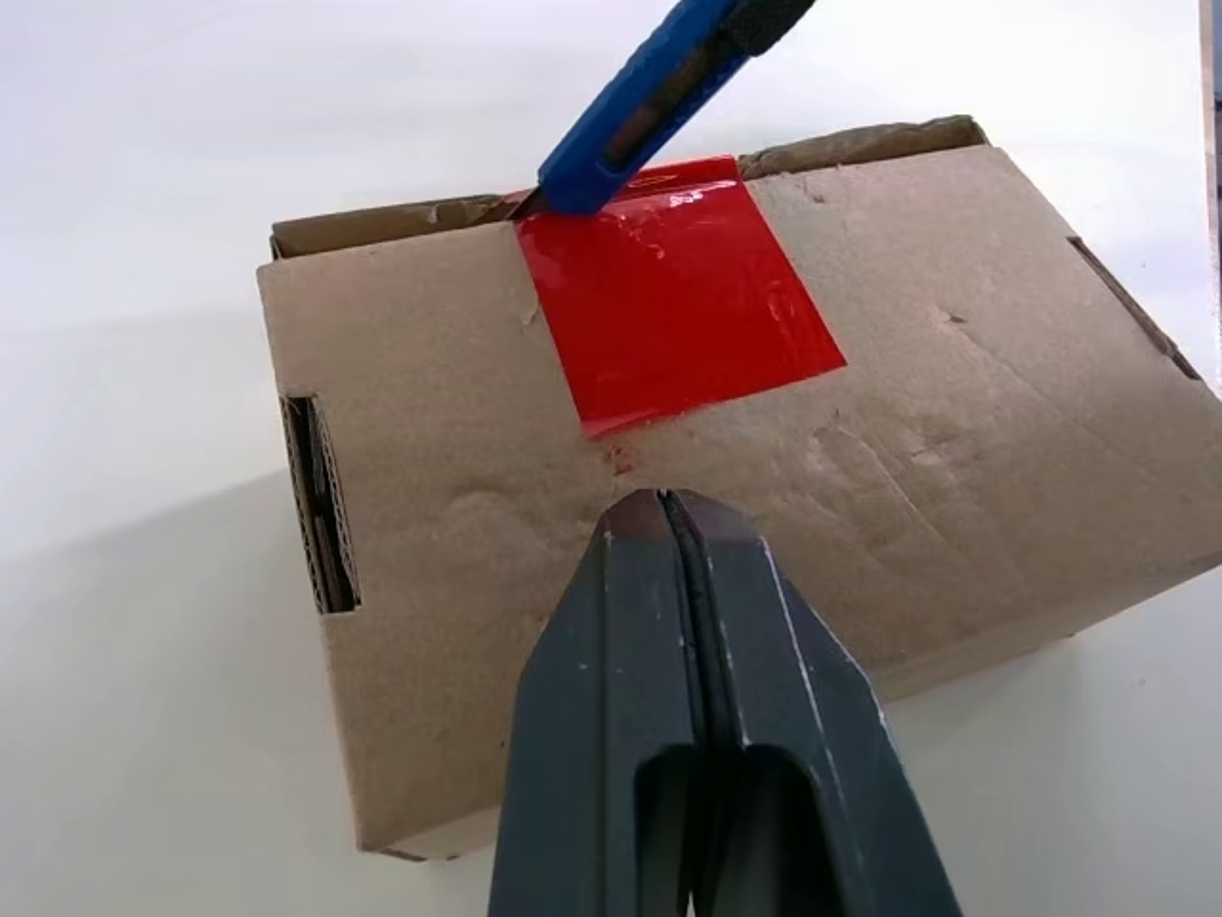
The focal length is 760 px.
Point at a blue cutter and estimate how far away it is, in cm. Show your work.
Pixel: (707, 39)
Edge pixels: (622, 67), (679, 127)
Size in the image = √((679 − 622)² + (127 − 67)²) = 83 px
Physical size ≈ 1.3 cm
Distance from the camera = focal length × physical size ÷ size in the image = 760 × 1.3 ÷ 83 = 11.9 cm
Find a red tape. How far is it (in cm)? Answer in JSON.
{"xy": [680, 310], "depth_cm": 12.3}
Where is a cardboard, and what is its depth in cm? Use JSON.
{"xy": [974, 491], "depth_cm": 11.2}
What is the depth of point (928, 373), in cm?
12.1
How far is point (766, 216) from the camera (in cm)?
13.6
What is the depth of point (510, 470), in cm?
10.6
